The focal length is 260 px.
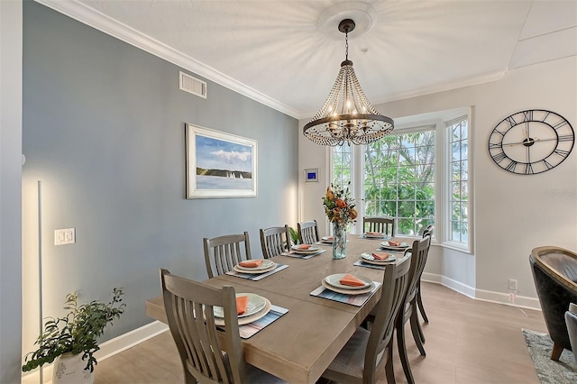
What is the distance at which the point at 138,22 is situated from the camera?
7.16 ft

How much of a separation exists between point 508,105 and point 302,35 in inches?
103

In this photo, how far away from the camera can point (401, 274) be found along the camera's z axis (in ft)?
4.22

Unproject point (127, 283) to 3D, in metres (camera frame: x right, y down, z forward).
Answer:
(-1.42, 0.81, 2.29)

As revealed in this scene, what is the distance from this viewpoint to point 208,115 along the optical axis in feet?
10.0

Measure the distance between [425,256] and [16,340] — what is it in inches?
106

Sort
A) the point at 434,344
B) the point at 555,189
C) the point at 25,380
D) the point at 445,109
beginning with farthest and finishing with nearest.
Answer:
the point at 445,109 → the point at 555,189 → the point at 434,344 → the point at 25,380

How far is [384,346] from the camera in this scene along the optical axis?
1.44 meters

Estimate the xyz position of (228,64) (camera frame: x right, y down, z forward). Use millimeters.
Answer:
(-669, -1424, 2898)

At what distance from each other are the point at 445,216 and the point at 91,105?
4.47m

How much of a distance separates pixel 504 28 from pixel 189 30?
2769mm

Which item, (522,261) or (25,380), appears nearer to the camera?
(25,380)

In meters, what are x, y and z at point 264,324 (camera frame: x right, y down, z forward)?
(-0.10, 0.57, 1.12)

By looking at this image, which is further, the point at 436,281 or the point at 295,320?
the point at 436,281

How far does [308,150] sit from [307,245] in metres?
2.54

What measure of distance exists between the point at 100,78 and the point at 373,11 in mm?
2264

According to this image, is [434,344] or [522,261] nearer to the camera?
[434,344]

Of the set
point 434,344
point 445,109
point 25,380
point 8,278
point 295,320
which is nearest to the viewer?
point 295,320

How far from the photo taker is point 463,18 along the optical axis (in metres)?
2.13

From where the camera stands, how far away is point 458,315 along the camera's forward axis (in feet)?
9.39

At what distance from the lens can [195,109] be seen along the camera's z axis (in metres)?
2.90

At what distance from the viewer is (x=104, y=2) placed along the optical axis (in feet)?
6.43

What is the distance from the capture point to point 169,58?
262cm
